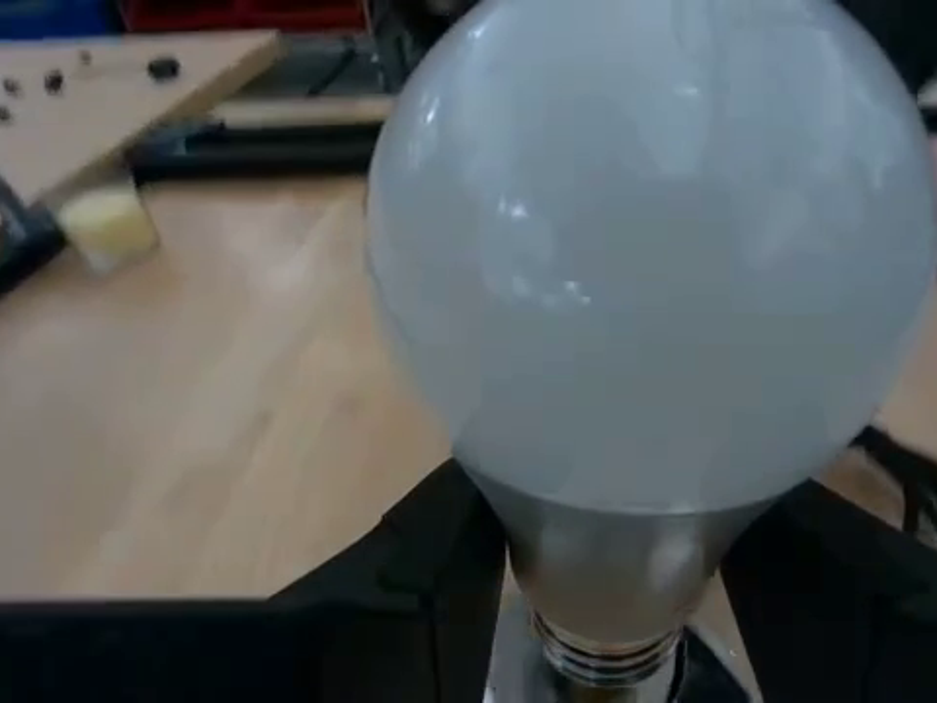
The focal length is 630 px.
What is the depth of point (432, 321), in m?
0.059
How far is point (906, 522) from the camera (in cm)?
23.0
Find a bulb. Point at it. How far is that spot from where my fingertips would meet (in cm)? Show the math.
Where the fingertips would meet: pixel (606, 467), depth ≈ 11.0 cm
Bulb: pixel (656, 233), depth ≈ 5.2 cm
Forward = object depth - fingertip depth = 5.2 - 11.0 = -5.8 cm
Right of the fingertips ≈ -0.1 cm
Down from the fingertips ≈ -2.9 cm
Total distance = sqrt(forward^2 + right^2 + down^2) = sqrt((-5.8)^2 + (-0.1)^2 + (-2.9)^2) = 6.5 cm
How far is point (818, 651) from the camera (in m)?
0.070
